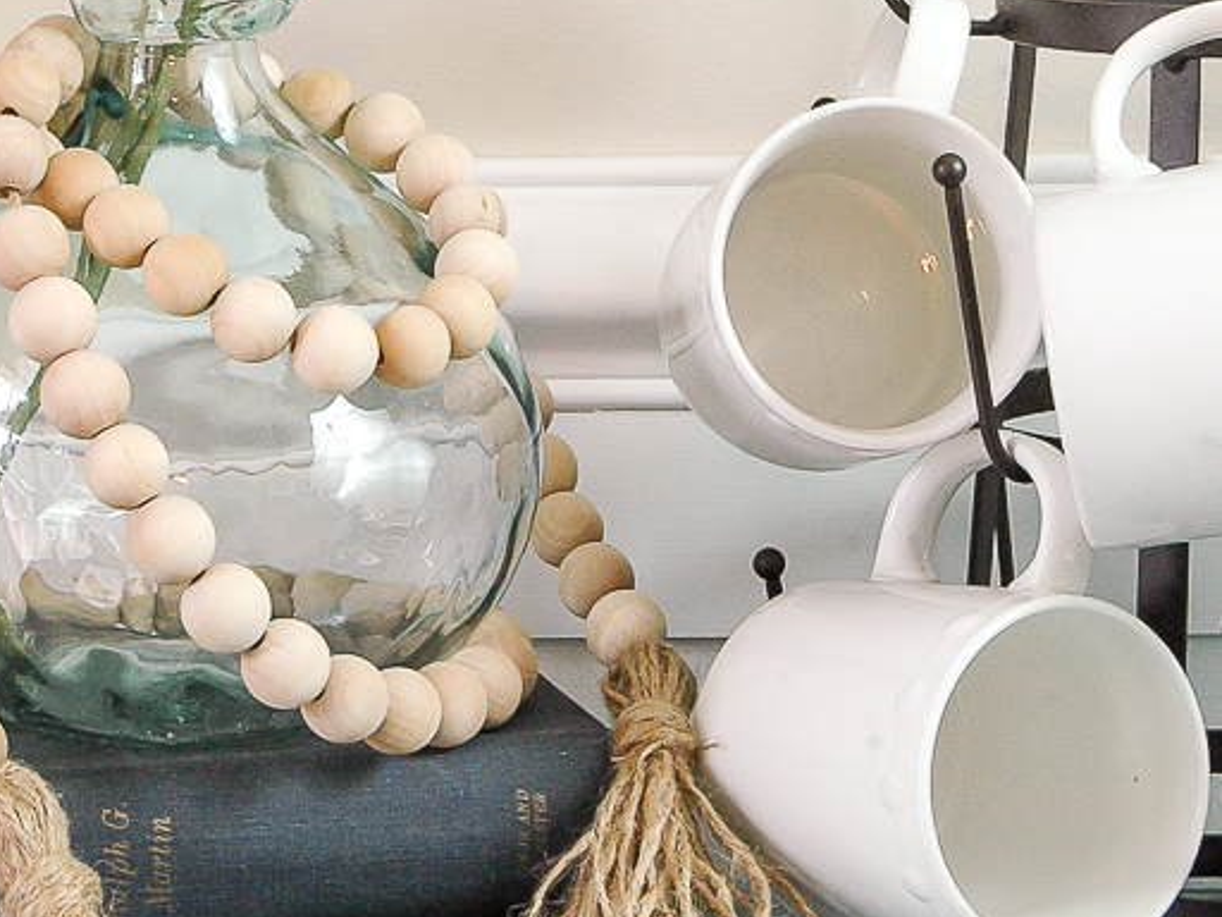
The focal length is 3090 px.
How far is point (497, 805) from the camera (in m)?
0.813
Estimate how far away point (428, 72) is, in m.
1.050
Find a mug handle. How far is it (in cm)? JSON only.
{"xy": [934, 502], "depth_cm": 82.7}
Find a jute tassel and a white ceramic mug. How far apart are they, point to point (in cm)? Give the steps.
Jute tassel: pixel (667, 903), depth ~ 79.2 cm
White ceramic mug: pixel (855, 266), depth ~ 87.9 cm
Difference in the image plane ~ 17.0 cm
Depth difference = 87.9 - 79.2 = 8.7 cm
Distance = sqrt(difference in the image plane**2 + depth difference**2) = sqrt(17.0**2 + 8.7**2) = 19.1 cm
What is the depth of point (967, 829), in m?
0.833
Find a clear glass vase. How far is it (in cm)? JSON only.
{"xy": [227, 431], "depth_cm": 82.9}
